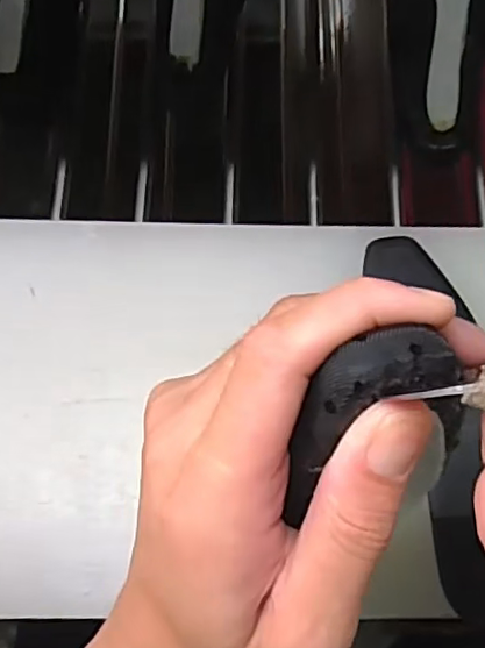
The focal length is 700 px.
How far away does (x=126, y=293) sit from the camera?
0.450 meters

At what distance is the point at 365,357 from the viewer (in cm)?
17.7

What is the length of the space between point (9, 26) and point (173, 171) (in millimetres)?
158

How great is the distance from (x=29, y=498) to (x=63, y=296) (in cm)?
12.6

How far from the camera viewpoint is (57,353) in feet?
1.416

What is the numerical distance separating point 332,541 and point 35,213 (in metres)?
0.406

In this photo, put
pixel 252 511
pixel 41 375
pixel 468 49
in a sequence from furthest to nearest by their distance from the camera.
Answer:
pixel 468 49 → pixel 41 375 → pixel 252 511

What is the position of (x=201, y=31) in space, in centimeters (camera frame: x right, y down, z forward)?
(-3.1, -21.9, 52.4)

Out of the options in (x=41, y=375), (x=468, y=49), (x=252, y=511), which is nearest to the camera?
(x=252, y=511)

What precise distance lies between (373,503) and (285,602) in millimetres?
38

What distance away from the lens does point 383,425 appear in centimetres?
17.5

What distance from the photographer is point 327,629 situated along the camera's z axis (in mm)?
185

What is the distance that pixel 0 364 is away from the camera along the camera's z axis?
427mm

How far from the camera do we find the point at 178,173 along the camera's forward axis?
53.0cm

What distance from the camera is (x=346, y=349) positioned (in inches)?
7.11

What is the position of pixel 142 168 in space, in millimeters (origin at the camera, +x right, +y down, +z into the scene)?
(-76, -119, 532)

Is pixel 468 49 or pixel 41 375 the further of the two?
pixel 468 49

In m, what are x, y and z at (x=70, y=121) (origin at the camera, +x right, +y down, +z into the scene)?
(-0.132, -0.155, 0.534)

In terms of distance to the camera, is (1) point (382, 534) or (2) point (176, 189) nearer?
(1) point (382, 534)

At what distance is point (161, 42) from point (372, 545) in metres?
0.447

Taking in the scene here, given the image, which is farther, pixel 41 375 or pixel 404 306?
pixel 41 375

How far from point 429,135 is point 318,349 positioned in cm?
40.0

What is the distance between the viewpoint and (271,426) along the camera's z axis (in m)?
0.178
